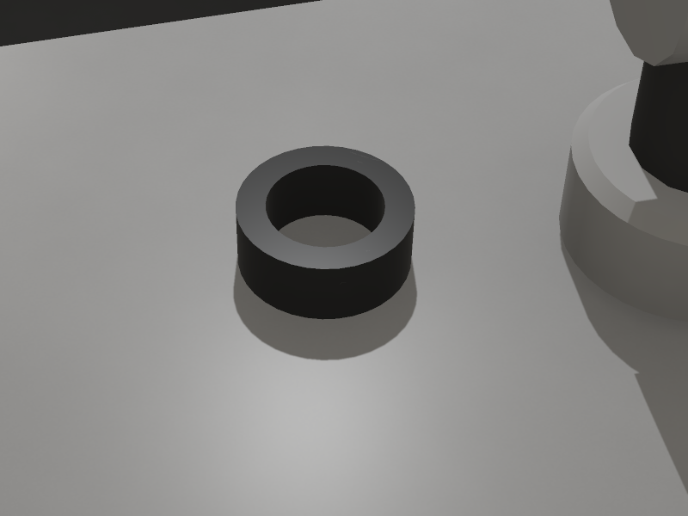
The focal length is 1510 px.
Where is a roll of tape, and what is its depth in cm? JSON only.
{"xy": [324, 269], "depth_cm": 38.6}
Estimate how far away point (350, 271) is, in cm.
38.8
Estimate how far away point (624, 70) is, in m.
0.477
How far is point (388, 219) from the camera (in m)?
0.400
